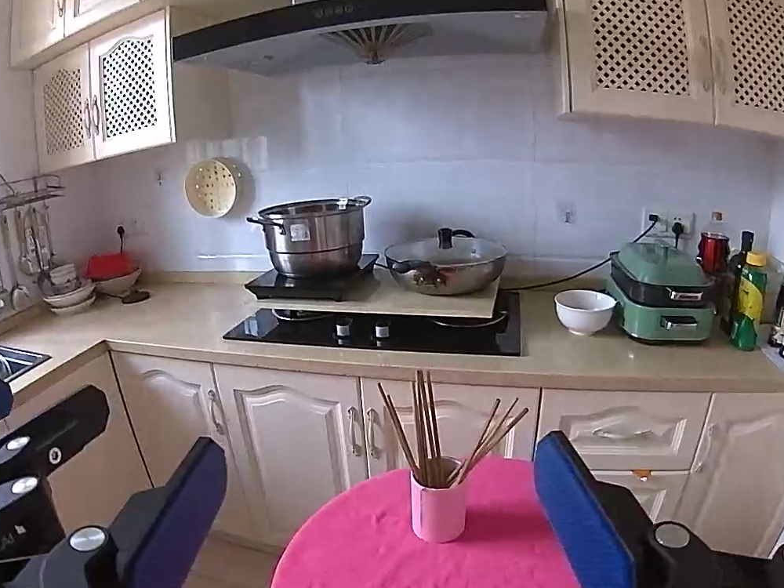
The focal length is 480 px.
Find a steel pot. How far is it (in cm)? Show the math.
Pixel: (315, 237)
Edges: (264, 241), (365, 237)
Apparent size = √((365 - 264)² + (241 - 237)²) = 101 px
Real size ≈ 26.9 cm
Depth = focal length · real size / apparent size = 480 · 26.9 / 101 = 127.8 cm
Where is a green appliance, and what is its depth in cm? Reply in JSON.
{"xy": [664, 300], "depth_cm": 96.2}
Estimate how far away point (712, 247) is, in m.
1.106
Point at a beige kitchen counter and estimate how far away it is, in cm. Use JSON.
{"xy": [190, 308], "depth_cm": 148.9}
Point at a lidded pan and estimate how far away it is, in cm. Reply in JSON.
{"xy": [446, 269], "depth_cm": 110.8}
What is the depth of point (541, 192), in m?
1.377
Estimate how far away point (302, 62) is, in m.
1.320
